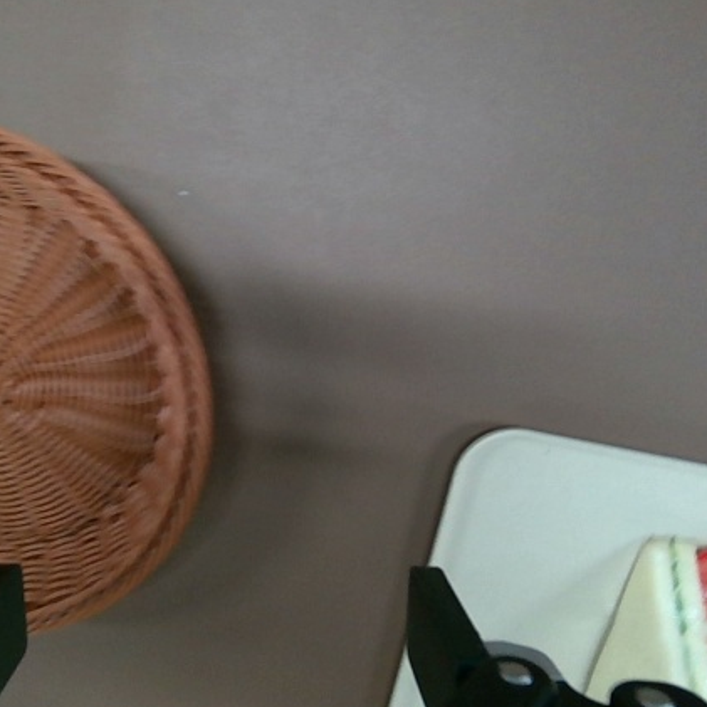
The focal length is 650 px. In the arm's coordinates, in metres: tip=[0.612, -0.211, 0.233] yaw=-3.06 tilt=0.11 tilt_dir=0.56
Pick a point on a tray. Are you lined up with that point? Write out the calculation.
Tray: pixel (534, 524)
Going straight down, the gripper lands at: (283, 370)
Offset right in the picture ≈ 0.152 m
Offset up in the picture ≈ -0.094 m
Picture right, in the arm's axes = (cos(yaw), sin(yaw)) = (cos(-3.06), sin(-3.06)) = (-0.997, -0.082)
Picture up, in the arm's axes = (-sin(yaw), cos(yaw)) = (0.082, -0.997)
Move = offset right × picture right + offset up × picture up = 0.152 × (-0.997, -0.082) + (-0.094) × (0.082, -0.997) = (-0.159, 0.081) m
Target = tip + move = (0.612, -0.211) + (-0.159, 0.081) = (0.453, -0.130) m
Length of the move = √((-0.159)² + 0.081²) = 0.178 m
Lined up (within 0.02 m)? 0.178 ≥ 0.02, so no
